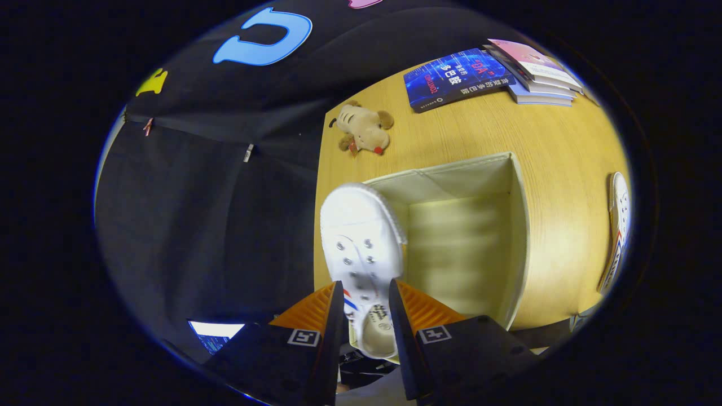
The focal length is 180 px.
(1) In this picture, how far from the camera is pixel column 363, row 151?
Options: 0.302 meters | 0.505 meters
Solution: 0.505 meters
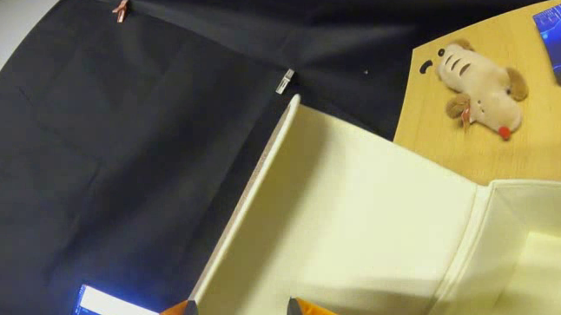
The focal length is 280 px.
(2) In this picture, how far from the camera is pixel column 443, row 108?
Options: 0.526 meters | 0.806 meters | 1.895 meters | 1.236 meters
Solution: 0.526 meters
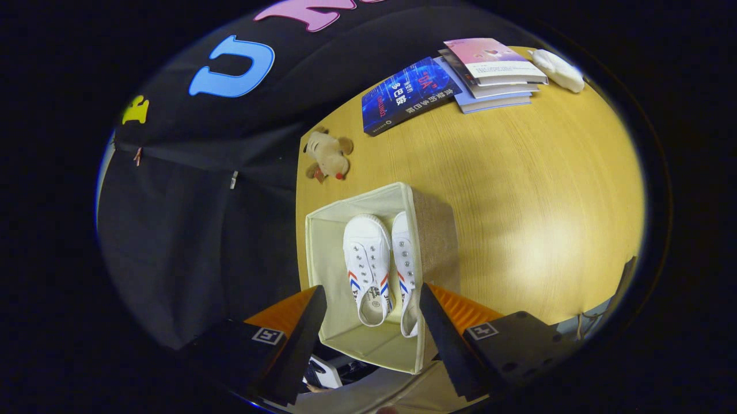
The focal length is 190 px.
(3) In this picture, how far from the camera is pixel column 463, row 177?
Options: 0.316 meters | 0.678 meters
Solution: 0.316 meters
